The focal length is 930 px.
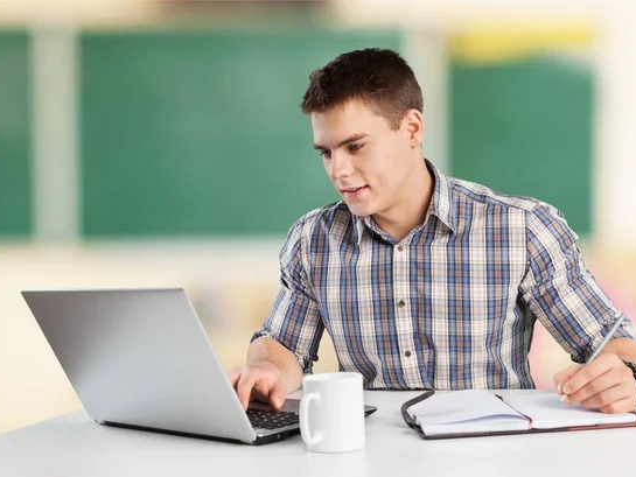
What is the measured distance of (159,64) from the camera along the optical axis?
151 inches

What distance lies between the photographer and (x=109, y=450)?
1.16 meters

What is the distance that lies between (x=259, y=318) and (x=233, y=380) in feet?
8.18

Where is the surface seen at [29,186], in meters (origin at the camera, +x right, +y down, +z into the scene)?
(-1.19, -0.22, 3.81)

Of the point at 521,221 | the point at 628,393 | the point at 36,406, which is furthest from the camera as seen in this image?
the point at 36,406

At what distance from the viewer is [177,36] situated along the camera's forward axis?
12.6 ft

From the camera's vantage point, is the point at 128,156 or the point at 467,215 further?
the point at 128,156

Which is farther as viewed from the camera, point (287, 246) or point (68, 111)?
point (68, 111)

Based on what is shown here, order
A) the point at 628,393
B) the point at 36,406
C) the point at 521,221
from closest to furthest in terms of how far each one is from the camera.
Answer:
the point at 628,393 → the point at 521,221 → the point at 36,406

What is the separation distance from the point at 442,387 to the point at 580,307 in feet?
0.98

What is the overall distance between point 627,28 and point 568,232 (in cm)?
245

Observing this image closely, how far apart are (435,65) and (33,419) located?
2.21 m

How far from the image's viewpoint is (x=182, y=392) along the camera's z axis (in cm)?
114

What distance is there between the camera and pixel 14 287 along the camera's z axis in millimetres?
3844

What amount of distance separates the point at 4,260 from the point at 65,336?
2.76 metres

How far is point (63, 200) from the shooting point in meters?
3.82

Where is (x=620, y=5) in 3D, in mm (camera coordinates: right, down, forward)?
(1265, -977, 3871)

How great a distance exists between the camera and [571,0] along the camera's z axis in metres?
3.86

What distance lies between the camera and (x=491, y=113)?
3860mm

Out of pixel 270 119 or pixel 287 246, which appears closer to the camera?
pixel 287 246

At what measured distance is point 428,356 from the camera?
1766 mm

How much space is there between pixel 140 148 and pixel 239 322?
2.72 feet

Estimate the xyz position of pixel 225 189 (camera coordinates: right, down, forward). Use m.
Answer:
(-0.38, -0.20, 3.83)
